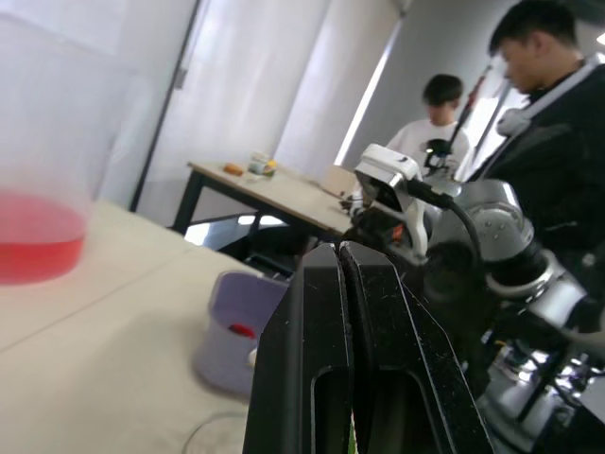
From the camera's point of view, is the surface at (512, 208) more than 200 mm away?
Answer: Yes
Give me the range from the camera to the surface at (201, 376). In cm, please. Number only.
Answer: 37
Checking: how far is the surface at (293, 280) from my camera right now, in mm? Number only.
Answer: 74
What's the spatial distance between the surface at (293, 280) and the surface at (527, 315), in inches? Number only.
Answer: 13
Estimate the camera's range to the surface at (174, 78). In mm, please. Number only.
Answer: 1206
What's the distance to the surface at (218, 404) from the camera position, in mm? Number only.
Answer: 346
